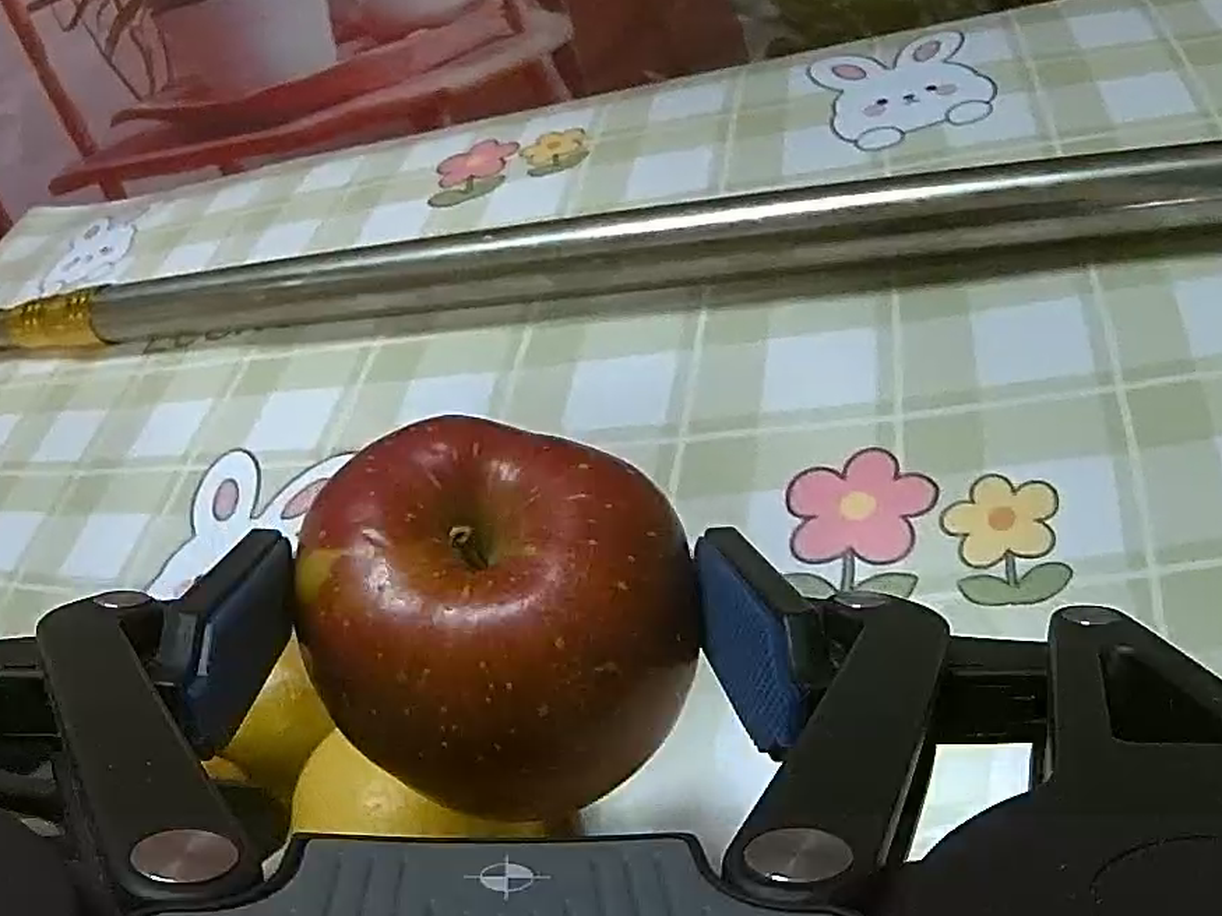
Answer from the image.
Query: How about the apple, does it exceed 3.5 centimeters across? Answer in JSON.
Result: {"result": true}
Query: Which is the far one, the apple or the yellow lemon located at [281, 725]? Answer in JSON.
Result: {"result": "yellow lemon"}
